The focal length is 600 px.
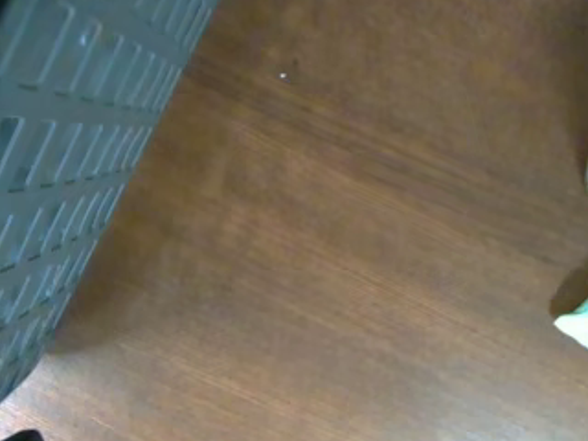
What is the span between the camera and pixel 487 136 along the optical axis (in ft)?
1.24

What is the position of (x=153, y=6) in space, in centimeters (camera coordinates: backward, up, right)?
(-26.2, 9.0, -5.8)

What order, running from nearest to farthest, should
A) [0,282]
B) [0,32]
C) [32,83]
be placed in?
[0,32] → [32,83] → [0,282]

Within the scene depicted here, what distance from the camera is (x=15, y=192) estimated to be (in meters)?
0.22

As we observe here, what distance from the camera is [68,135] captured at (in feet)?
0.80

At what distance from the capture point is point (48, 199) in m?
0.26

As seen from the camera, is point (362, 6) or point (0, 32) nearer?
point (0, 32)

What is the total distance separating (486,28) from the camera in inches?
14.68

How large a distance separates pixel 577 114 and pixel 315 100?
0.17 metres

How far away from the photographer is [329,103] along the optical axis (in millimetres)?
386

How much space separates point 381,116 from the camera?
0.38m

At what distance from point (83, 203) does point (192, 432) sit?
0.19 metres

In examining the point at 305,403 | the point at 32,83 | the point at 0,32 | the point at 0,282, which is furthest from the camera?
the point at 305,403

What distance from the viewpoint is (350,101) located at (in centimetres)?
38.5

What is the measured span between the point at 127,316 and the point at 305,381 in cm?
12.8

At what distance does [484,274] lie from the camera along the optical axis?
0.38 m

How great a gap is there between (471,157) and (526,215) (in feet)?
0.17

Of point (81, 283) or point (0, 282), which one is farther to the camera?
point (81, 283)

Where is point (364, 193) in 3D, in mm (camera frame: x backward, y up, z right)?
(-388, 17, 47)

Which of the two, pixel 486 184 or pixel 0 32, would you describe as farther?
pixel 486 184

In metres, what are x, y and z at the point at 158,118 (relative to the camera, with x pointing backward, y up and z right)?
(-0.387, 0.063, -0.083)

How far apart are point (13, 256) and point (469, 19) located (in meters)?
0.29

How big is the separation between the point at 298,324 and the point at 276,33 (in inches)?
7.42
